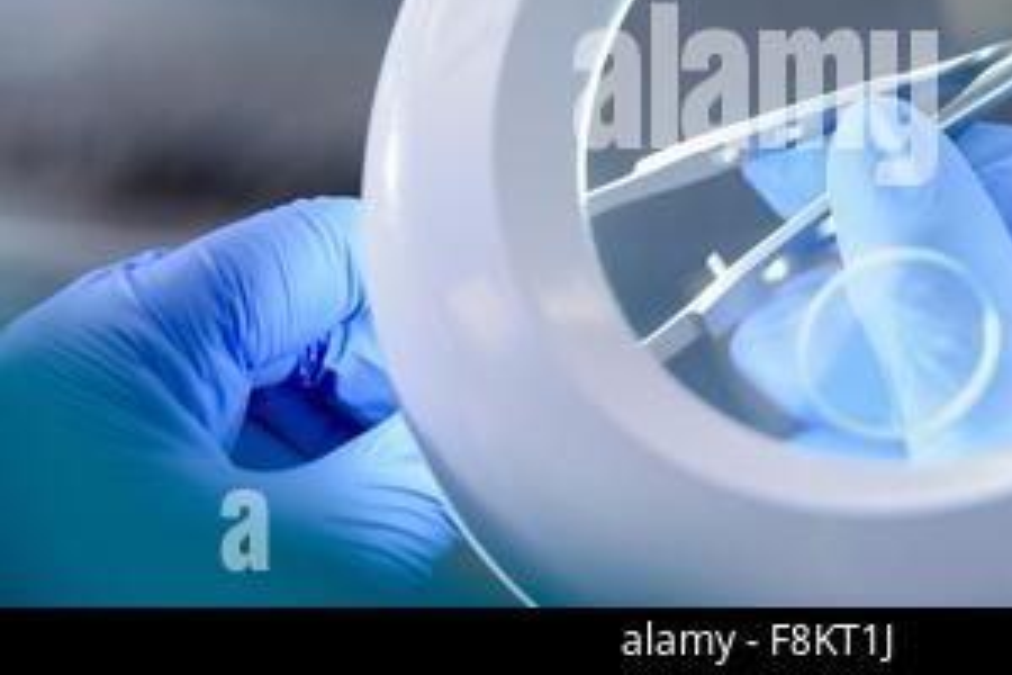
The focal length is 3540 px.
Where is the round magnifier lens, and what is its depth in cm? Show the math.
Pixel: (898, 345)
Edges: (804, 389), (990, 302)
Apparent size = √((990 − 804)² + (389 − 302)²) = 205 px
Physical size ≈ 2.5 cm
Depth = focal length × physical size / apparent size = 3540 × 2.5 / 205 = 43.2 cm
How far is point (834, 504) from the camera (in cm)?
39.7
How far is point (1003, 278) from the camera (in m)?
0.437
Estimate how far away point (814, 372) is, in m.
0.433
